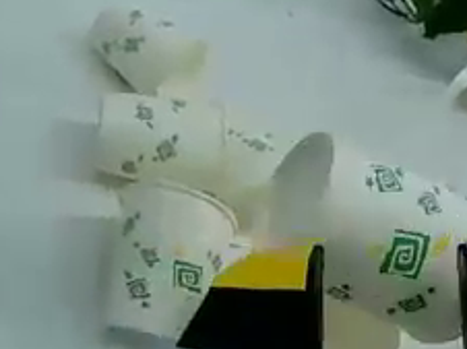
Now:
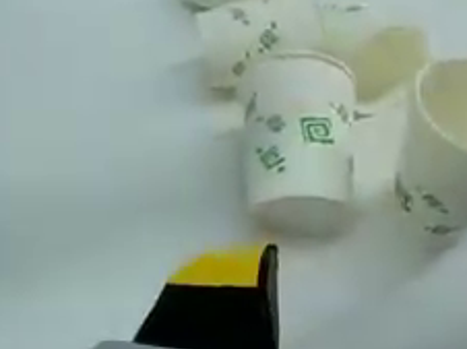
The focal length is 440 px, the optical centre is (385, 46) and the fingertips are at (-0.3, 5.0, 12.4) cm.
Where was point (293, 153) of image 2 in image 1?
[159, 292]
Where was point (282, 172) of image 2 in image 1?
[144, 307]
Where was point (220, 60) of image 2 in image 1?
[112, 150]
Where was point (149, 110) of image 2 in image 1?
[28, 172]
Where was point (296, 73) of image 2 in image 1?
[184, 211]
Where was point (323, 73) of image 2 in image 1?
[209, 218]
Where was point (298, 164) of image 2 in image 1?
[162, 304]
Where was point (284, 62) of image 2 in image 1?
[174, 195]
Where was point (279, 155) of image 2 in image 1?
[146, 290]
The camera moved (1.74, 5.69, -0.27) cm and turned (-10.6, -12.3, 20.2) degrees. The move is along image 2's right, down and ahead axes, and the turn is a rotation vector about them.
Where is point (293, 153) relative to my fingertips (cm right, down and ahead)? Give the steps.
In image 1: (159, 292)
Lens distortion: too large to triangulate
Estimated depth ≈ 20.6 cm
Right of the camera ≈ -4.5 cm
Down from the camera ≈ 5.2 cm
From the fingertips = (right, down, depth) - fingertips = (-4.5, 5.2, 20.6) - (-0.3, 5.0, 12.4) = (-4.2, 0.2, 8.2) cm
Would closing now pinch that exact spot? no
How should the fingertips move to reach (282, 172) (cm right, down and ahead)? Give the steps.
In image 1: (144, 307)
Lens distortion: too large to triangulate
Estimated depth ≈ 20.0 cm
Right of the camera ≈ -4.9 cm
Down from the camera ≈ 6.0 cm
From the fingertips = (right, down, depth) - fingertips = (-4.9, 6.0, 20.0) - (-0.3, 5.0, 12.4) = (-4.6, 1.0, 7.6) cm
Would closing now pinch that exact spot? no
